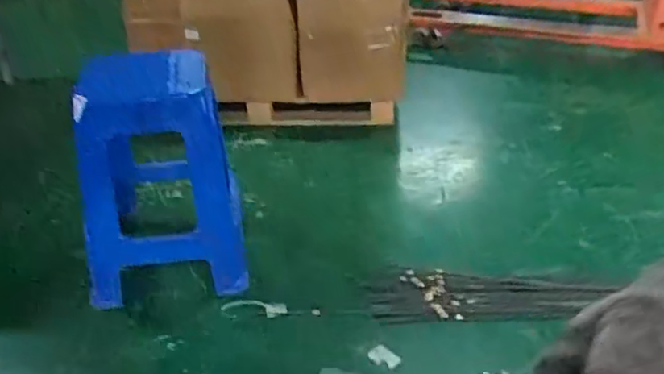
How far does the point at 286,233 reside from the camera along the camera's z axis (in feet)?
6.38

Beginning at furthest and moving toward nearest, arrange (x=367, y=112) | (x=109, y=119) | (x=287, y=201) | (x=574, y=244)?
(x=367, y=112)
(x=287, y=201)
(x=574, y=244)
(x=109, y=119)

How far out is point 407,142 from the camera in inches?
91.50

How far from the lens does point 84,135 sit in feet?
4.81

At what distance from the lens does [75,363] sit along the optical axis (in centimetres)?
147.5

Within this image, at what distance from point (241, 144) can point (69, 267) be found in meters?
0.78

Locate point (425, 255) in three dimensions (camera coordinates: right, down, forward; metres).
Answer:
(0.305, 0.222, 2.081)

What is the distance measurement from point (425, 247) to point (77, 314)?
1066mm

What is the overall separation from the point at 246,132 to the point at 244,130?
0.01 metres

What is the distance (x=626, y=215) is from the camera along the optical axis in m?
1.95

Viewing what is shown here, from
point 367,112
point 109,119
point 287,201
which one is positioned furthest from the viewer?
point 367,112

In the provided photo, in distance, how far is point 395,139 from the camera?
2.32 m

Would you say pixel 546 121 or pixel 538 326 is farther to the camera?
pixel 546 121

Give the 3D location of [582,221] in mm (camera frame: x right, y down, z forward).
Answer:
(743, 102, 1898)

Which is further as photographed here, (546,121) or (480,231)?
(546,121)

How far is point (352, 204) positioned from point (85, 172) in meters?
0.84

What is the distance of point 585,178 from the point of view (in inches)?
81.30

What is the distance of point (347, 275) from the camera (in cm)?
173.8

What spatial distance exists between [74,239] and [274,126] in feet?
2.88

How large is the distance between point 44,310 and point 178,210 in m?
0.63

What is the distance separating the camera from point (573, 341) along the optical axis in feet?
0.84

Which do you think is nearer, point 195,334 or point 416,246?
point 195,334

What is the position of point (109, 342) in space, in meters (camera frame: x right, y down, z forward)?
(-0.524, 0.366, 1.510)
